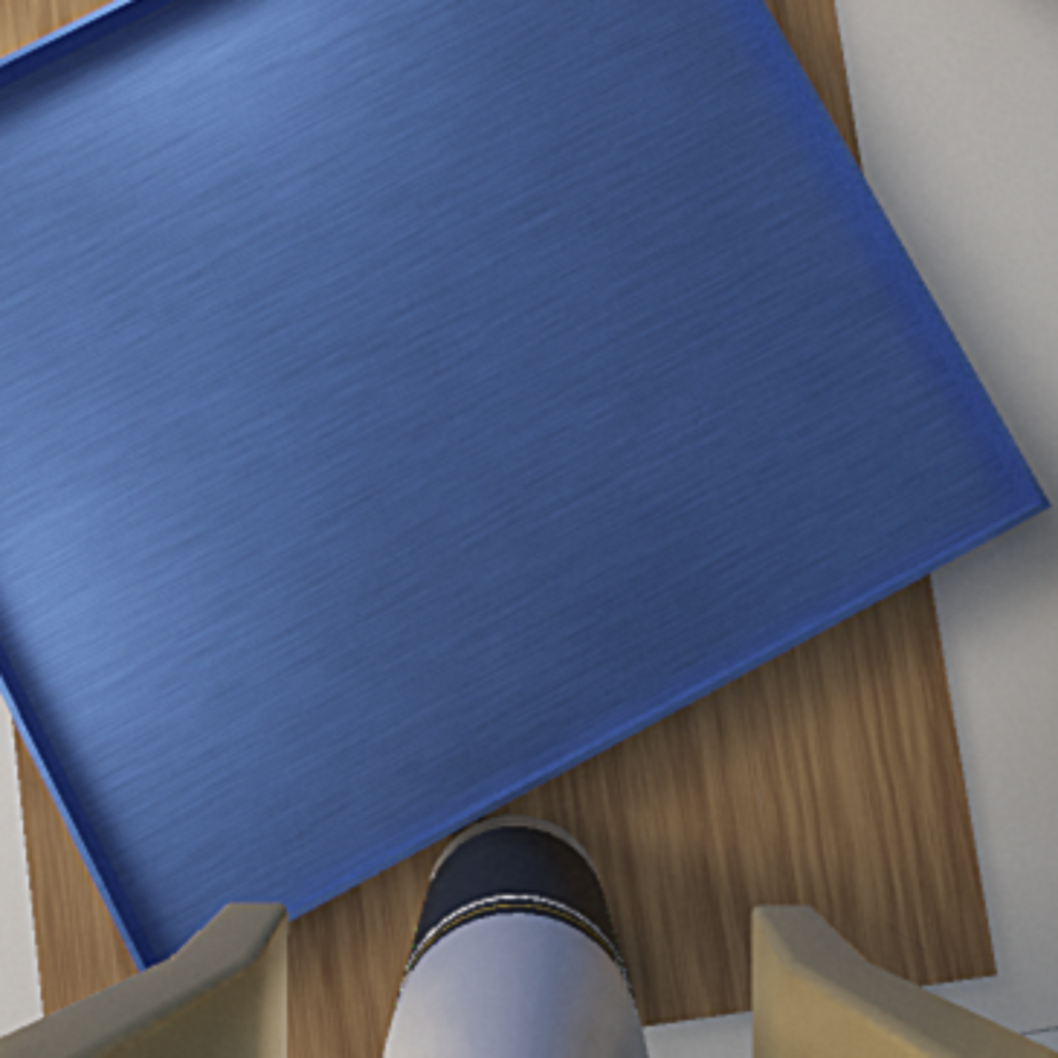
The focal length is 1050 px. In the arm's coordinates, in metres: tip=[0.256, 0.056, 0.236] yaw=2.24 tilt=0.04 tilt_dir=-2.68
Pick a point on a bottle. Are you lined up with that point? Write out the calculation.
Bottle: at (514, 955)
Where the gripper would land: (515, 763)
Gap right in the image ≈ 0.000 m
Gap up in the image ≈ -0.018 m
Image right, in the arm's axes = (cos(yaw), sin(yaw)) = (cos(2.24), sin(2.24)) = (-0.620, 0.784)
Image up, in the arm's axes = (-sin(yaw), cos(yaw)) = (-0.784, -0.620)
Move = gap right × image right + gap up × image up = 0.000 × (-0.620, 0.784) + (-0.018) × (-0.784, -0.620) = (0.014, 0.011) m
New position = tip + move = (0.256, 0.056) + (0.014, 0.011) = (0.270, 0.067) m
Distance to move = √(0.014² + 0.011²) = 0.018 m
Lined up (within 0.02 m)? 0.018 < 0.02, so yes
